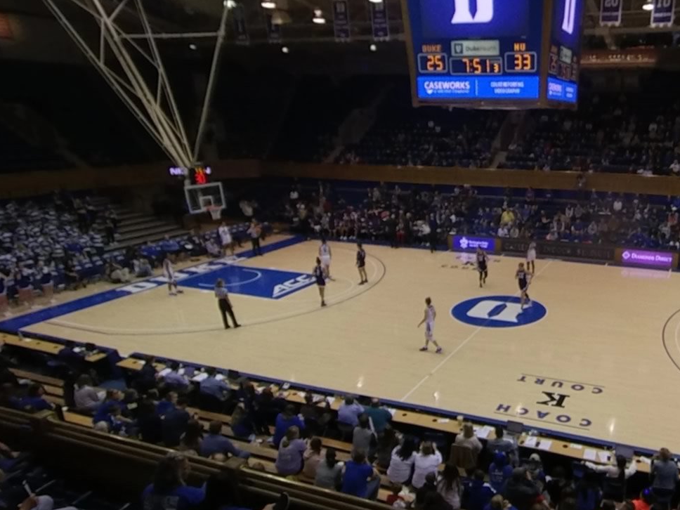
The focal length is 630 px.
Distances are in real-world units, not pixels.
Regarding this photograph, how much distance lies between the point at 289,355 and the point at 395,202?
62.2 ft

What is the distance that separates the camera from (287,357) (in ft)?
54.0

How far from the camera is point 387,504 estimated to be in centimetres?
642

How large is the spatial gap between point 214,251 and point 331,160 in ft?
36.4

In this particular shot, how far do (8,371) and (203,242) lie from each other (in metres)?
18.5

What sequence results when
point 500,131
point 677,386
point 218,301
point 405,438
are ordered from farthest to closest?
point 500,131, point 218,301, point 677,386, point 405,438

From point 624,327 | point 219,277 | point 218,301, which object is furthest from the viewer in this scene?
point 219,277

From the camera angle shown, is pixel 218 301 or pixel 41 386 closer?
pixel 41 386

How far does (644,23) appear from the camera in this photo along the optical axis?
27.4m

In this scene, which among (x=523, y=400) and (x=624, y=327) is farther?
(x=624, y=327)

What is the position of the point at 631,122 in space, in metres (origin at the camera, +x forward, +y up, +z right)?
(31.29, 6.97, 15.77)

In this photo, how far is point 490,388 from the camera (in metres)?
13.3

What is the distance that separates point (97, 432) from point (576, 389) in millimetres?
9355

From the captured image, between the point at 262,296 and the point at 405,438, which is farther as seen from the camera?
the point at 262,296

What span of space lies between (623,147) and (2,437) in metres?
29.7

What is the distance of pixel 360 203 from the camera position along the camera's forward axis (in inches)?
1410

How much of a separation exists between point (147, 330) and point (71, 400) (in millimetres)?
7208

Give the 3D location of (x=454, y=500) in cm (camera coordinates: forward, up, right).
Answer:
(758, -315, 156)

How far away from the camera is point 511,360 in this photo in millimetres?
14825

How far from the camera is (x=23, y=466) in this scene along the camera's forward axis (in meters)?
7.53

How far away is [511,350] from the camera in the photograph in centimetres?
1552

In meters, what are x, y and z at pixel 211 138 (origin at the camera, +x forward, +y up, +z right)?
(39.88, 6.02, -5.86)

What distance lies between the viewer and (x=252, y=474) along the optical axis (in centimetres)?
589
